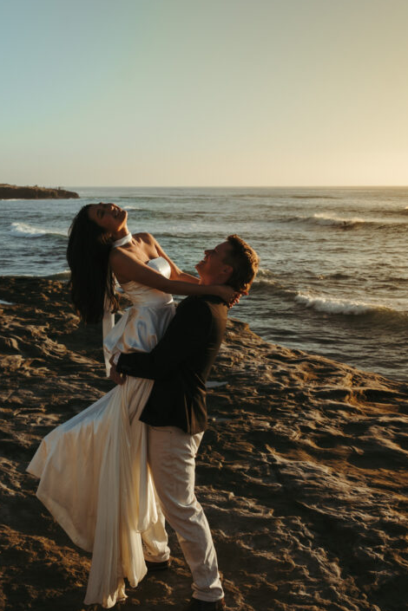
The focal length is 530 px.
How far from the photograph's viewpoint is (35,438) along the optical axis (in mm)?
4346

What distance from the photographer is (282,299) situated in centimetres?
1287

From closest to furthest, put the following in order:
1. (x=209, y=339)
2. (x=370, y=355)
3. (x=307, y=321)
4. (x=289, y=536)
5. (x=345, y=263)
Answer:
1. (x=209, y=339)
2. (x=289, y=536)
3. (x=370, y=355)
4. (x=307, y=321)
5. (x=345, y=263)

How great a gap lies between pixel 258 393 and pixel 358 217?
41440mm

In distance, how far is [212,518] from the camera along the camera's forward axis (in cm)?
353

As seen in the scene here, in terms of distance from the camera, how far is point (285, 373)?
6498 mm

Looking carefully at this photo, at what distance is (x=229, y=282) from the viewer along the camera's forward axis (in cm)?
265

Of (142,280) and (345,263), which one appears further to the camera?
(345,263)

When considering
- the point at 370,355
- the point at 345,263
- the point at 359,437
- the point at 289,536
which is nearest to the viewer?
the point at 289,536

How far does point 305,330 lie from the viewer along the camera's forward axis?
1014 cm

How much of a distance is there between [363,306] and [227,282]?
929 cm

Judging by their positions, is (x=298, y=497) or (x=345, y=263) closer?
(x=298, y=497)

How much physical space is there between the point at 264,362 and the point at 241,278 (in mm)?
4367

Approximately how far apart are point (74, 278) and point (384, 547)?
7.91 ft

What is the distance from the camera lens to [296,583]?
2.95 m

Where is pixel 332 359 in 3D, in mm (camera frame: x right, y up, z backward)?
(2007, -836, -8487)

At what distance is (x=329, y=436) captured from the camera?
488 cm

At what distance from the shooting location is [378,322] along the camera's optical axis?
1071 centimetres

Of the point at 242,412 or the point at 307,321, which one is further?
the point at 307,321

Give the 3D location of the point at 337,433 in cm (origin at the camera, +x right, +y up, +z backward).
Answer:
(120, -116, -494)

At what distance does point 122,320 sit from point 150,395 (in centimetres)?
43

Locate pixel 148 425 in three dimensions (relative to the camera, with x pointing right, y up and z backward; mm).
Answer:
(-274, -595, -2642)

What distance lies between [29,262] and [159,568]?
16.9 meters
